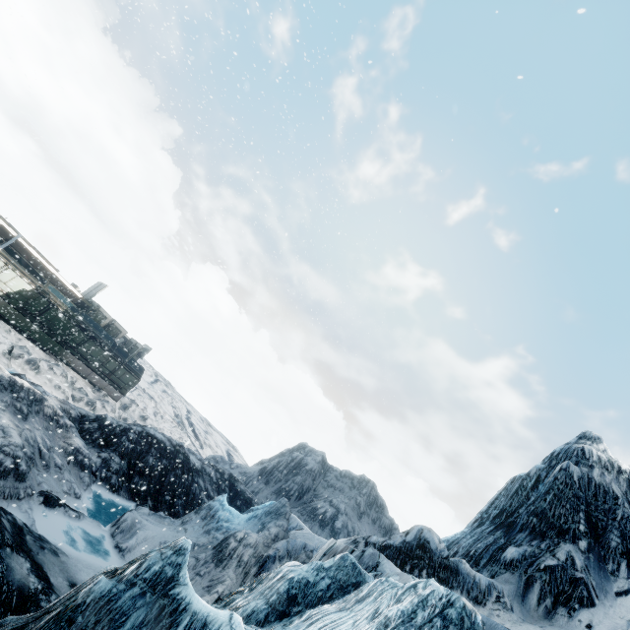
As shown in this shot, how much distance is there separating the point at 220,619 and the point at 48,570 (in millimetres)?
6334

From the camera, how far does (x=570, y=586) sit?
42.7 ft

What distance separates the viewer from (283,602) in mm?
5660

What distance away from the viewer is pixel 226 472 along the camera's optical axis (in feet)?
87.8

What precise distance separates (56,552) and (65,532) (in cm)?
193

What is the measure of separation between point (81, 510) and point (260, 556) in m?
6.75

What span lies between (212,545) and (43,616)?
10617 millimetres

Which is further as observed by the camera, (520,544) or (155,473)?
(155,473)

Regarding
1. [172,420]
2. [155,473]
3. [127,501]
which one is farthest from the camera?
[172,420]

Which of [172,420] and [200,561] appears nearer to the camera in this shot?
[200,561]

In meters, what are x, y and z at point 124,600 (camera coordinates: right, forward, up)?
(-2.21, 3.65, -3.32)

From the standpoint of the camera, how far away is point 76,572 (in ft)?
27.0

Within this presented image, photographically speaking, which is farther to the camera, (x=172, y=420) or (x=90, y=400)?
(x=172, y=420)

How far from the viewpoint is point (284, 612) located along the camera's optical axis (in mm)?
5562

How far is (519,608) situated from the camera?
12531mm

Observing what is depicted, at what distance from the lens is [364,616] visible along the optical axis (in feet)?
14.8

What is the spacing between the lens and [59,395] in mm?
21000

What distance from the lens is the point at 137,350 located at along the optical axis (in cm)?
2914

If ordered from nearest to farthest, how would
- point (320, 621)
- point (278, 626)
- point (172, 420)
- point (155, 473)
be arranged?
point (320, 621), point (278, 626), point (155, 473), point (172, 420)

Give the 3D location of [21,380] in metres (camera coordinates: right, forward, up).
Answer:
(-11.38, 12.20, -2.54)

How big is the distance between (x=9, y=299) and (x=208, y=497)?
19668 mm

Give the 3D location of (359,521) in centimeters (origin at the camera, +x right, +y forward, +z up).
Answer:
(467, 3288, -2152)

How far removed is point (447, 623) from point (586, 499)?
18.7m
